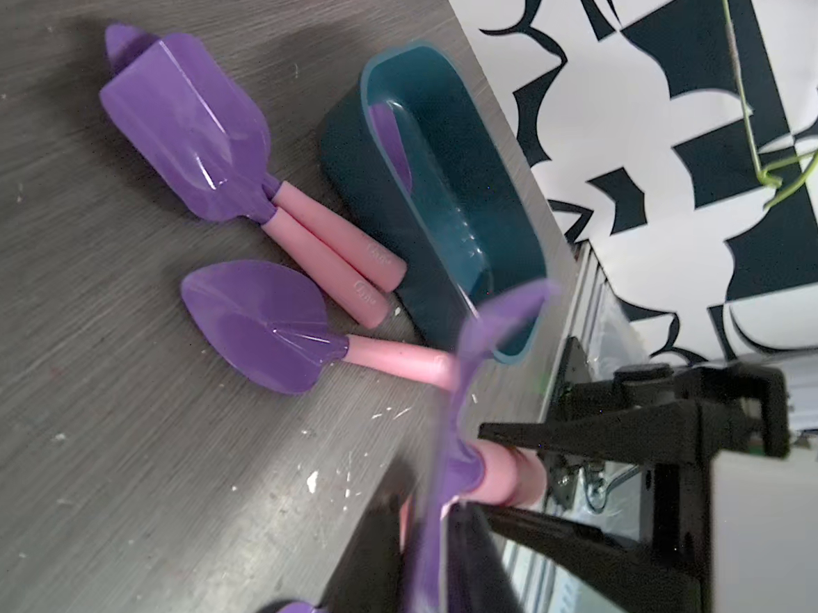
The side of the gripper that the purple shovel at 254,304 is on is the left.
From the end effector fingertips to the pink shovel handle at 356,247 it is 23.7 cm.
Looking down the gripper's axis, the fingertips are behind the purple shovel at 254,304 by 16.6 cm.
